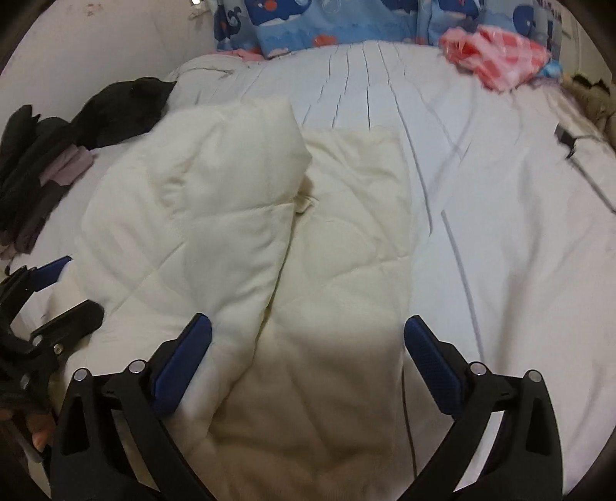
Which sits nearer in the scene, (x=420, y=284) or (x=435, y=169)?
(x=420, y=284)

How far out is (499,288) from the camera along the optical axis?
0.137 meters

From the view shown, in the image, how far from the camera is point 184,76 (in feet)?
2.098

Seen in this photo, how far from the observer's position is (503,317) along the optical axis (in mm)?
123

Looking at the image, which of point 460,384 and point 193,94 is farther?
point 193,94

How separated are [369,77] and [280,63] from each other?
399mm

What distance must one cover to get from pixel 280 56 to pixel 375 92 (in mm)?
628

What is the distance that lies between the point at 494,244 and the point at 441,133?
19.3cm

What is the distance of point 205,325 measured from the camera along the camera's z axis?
93 mm

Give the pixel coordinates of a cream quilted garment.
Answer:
(239,216)

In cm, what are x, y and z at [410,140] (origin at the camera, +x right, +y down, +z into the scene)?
(13.9, -14.7, 27.1)

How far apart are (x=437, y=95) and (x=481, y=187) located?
0.290 m

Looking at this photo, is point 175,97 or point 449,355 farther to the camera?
point 175,97

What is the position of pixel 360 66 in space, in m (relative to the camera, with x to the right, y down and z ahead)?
(0.147, -0.507, 0.497)

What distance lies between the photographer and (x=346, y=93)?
0.418 meters

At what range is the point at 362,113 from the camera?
347mm

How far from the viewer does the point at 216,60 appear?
67.5 cm

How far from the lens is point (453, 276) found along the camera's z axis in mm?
157

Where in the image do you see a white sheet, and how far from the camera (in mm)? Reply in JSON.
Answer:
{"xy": [501, 216], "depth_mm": 170}
